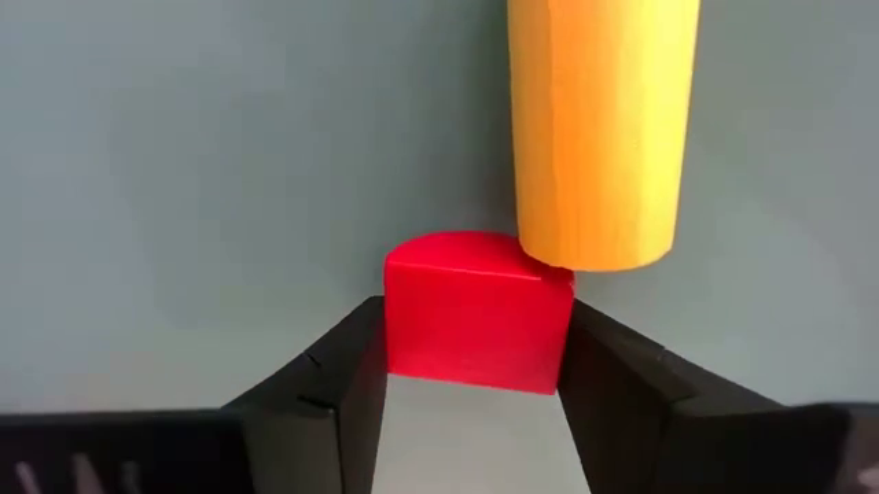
In this image, is the red block at column 478, row 312 narrower than 2.7 centimetres? Answer yes or no. -> no
What is the true 3D distance from the red block at column 478, row 312 to the yellow block at column 596, row 124? Tell me briefly. -> Roughly 4.3 centimetres in a straight line.
closest to cam between the red block at column 478, row 312 and the yellow block at column 596, row 124? Answer in a sentence. -> The yellow block is closer.
